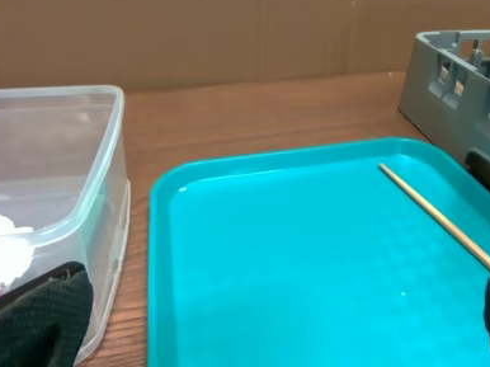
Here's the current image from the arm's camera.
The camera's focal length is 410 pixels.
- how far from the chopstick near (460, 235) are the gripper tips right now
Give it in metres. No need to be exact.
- 0.29 m from the fingertips.
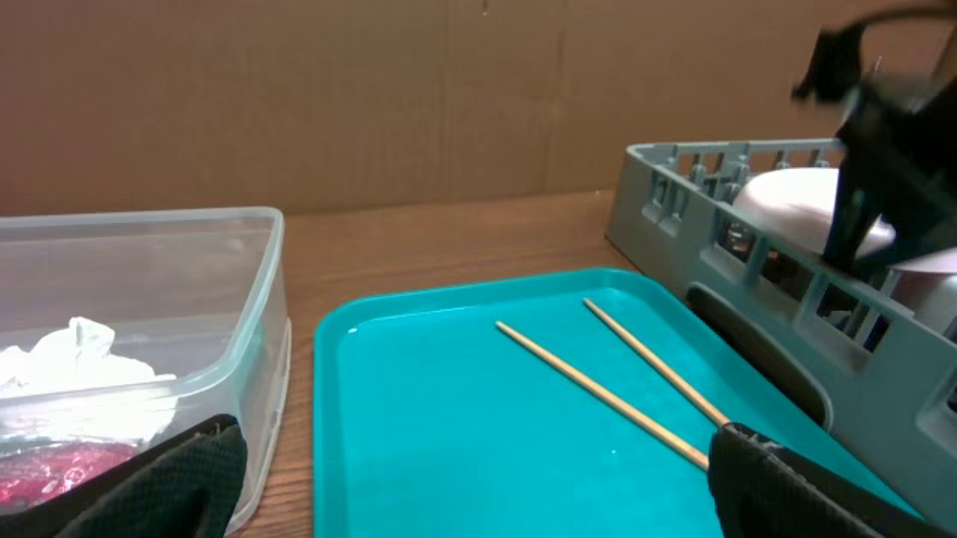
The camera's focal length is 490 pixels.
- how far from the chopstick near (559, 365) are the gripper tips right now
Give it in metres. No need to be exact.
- 0.28 m from the fingertips.
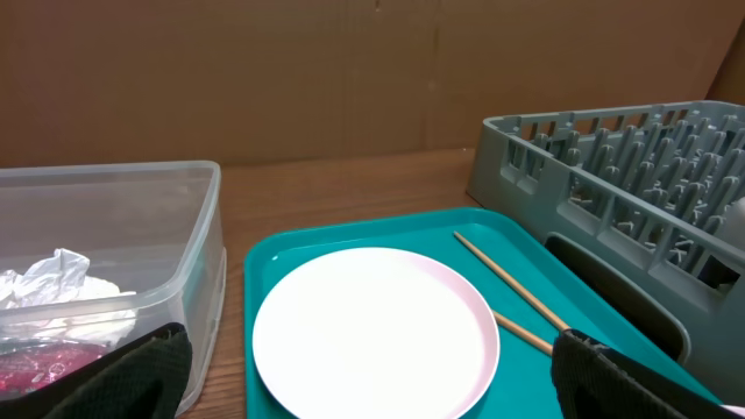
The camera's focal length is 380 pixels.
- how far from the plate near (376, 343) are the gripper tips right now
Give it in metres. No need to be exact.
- 0.21 m from the fingertips.
